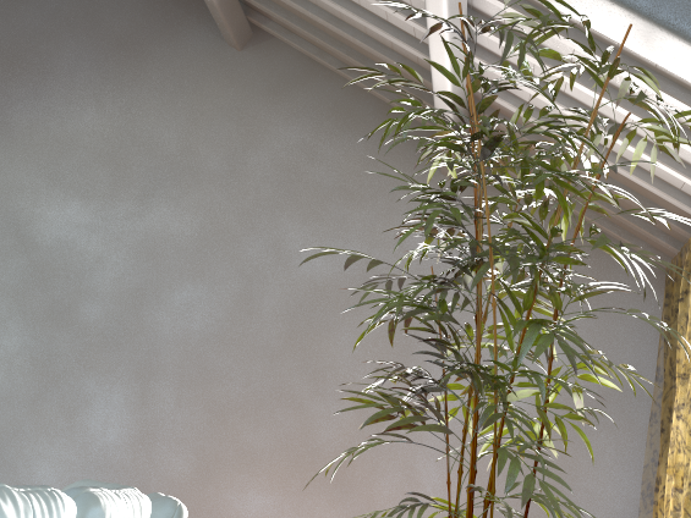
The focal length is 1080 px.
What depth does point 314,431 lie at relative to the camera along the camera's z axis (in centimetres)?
782

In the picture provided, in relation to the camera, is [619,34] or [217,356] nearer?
[619,34]

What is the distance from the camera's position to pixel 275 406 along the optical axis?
25.9 feet

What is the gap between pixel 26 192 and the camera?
8483mm

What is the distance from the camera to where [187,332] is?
8.08 metres

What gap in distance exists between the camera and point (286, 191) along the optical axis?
8.24 metres

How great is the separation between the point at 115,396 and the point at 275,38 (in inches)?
119

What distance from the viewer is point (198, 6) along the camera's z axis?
28.4 feet

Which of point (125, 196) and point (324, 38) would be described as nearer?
point (324, 38)

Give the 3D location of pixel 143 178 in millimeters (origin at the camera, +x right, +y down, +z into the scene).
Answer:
(-1563, -620, 8395)

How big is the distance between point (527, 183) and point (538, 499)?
1040 mm

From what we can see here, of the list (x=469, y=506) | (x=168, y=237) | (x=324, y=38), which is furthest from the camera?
(x=168, y=237)

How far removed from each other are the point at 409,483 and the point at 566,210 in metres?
4.74

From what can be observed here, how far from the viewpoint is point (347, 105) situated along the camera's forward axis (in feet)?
27.4

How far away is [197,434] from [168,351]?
2.17 feet

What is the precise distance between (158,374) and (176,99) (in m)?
2.16

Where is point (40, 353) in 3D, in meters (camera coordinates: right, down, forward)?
(-2.30, 0.72, 8.18)

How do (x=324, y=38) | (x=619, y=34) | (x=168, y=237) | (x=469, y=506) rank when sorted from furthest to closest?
(x=168, y=237), (x=324, y=38), (x=619, y=34), (x=469, y=506)

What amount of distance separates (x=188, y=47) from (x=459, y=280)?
18.9 feet

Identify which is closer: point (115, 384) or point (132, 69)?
point (115, 384)

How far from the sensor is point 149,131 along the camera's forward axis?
27.8 feet

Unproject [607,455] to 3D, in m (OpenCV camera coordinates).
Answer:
(1.82, 1.37, 7.55)

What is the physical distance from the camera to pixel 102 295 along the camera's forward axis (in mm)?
8228
